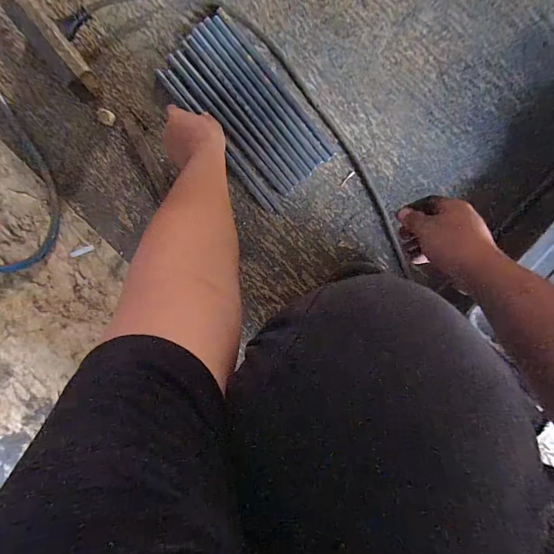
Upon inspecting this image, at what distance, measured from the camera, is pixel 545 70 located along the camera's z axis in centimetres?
54.5

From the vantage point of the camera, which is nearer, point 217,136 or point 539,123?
point 217,136

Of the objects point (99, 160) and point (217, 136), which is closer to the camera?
point (217, 136)

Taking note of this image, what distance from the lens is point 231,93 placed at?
21.55 inches

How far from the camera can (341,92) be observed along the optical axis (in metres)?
0.556

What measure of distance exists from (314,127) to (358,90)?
89 millimetres

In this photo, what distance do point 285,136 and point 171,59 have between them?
20.7 centimetres

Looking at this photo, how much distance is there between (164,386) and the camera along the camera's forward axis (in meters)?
0.229

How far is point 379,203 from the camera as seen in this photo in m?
0.566

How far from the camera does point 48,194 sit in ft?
1.853

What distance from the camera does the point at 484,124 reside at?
21.99 inches

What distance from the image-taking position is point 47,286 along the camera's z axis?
571 mm

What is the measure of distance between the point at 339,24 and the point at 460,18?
0.186 m

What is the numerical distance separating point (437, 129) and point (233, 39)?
343 millimetres

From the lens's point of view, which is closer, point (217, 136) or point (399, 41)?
point (217, 136)

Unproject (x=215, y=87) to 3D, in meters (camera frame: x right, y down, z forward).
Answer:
(-0.093, -0.288, 0.545)

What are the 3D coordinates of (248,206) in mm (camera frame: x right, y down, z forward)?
(-46, -112, 569)

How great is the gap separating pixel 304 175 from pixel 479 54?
327mm

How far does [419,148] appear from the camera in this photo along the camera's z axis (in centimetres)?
56.4

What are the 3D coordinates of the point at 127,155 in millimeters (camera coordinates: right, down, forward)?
(-233, -190, 562)

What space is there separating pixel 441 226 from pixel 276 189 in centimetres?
26.8
